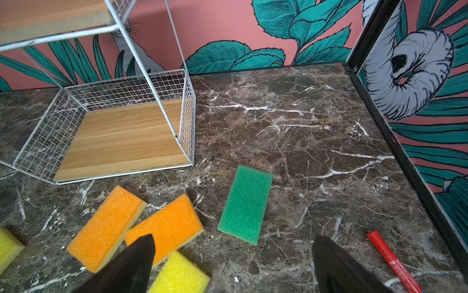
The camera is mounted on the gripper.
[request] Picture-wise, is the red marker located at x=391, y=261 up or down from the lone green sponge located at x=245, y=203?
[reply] down
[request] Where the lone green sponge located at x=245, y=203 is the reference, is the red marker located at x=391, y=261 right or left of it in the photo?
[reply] right
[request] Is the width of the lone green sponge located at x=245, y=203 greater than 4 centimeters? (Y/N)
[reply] Y
